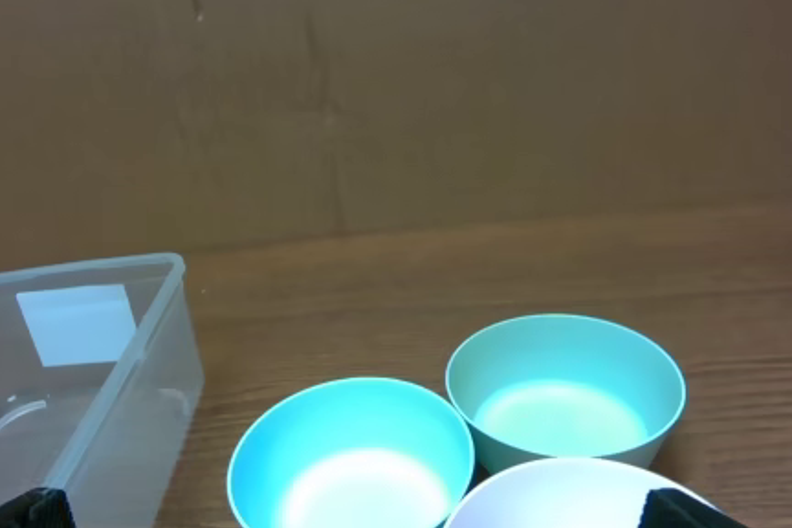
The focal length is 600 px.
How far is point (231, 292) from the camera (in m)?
0.568
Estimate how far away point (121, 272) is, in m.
0.407
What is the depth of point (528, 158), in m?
0.575
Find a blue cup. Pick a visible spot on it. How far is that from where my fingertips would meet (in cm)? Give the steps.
Where the fingertips would meet: pixel (345, 524), depth ≈ 9.5 cm
Blue cup: pixel (565, 387), depth ≈ 37.1 cm
Forward = object depth − fingertip depth = 37.1 − 9.5 = 27.6 cm
Right of the fingertips ≈ 13.7 cm
Down from the fingertips ≈ 1.7 cm
Total distance = √(forward² + right² + down²) = √(27.6² + 13.7² + 1.7²) = 30.9 cm
